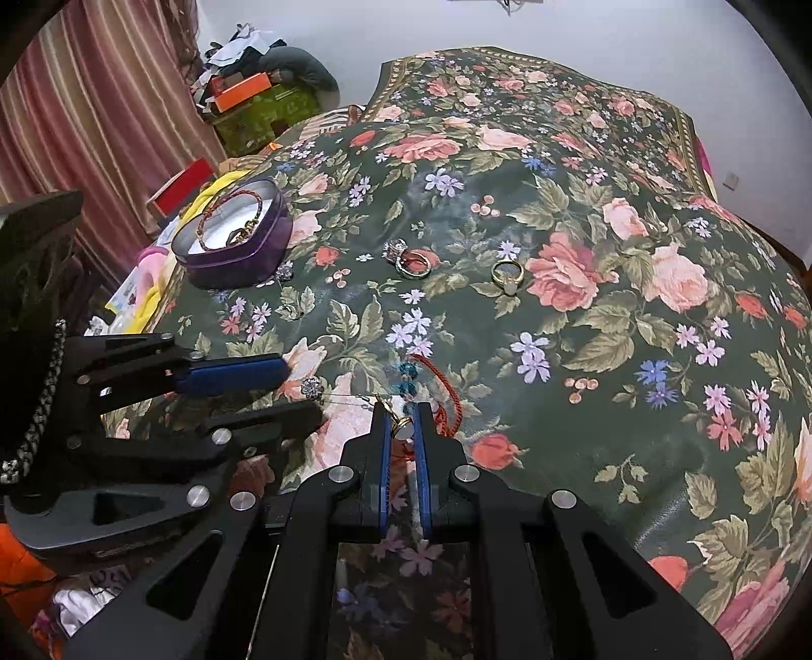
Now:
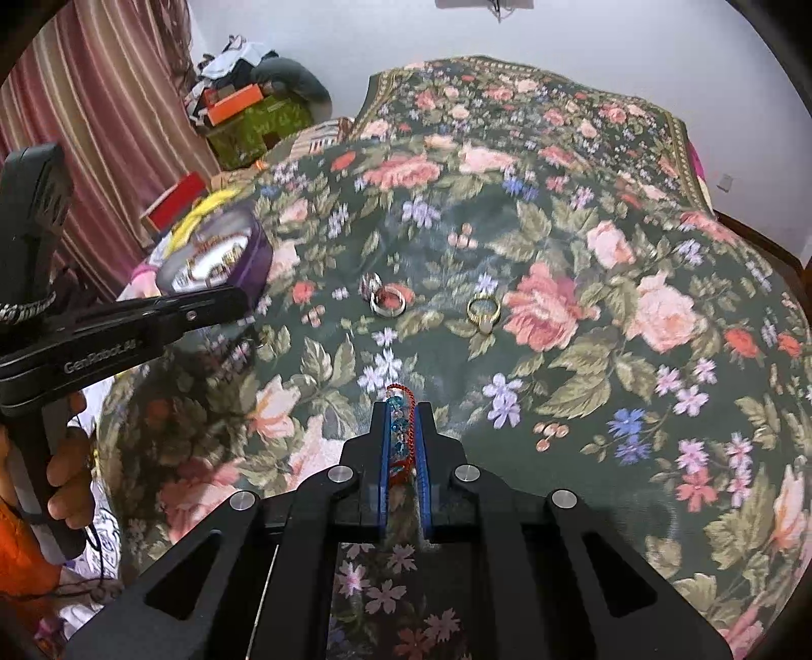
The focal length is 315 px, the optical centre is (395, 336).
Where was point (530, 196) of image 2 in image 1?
[547, 172]
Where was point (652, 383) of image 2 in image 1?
[673, 337]
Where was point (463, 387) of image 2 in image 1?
[491, 344]
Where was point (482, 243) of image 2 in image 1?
[503, 213]
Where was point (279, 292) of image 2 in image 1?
[301, 255]
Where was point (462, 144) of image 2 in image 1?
[479, 126]
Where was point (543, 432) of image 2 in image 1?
[575, 386]
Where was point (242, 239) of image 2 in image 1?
[264, 205]
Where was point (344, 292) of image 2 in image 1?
[368, 257]
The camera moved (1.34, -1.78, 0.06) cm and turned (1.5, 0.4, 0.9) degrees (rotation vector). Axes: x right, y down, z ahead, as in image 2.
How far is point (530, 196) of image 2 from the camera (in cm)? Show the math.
Match in image 1: (547, 172)
Lens distortion: too large to triangulate
Depth by eye ≈ 18.7 cm
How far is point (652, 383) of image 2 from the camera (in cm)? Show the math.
Match in image 1: (673, 337)
Lens distortion: too large to triangulate
Depth by eye ≈ 9.7 cm
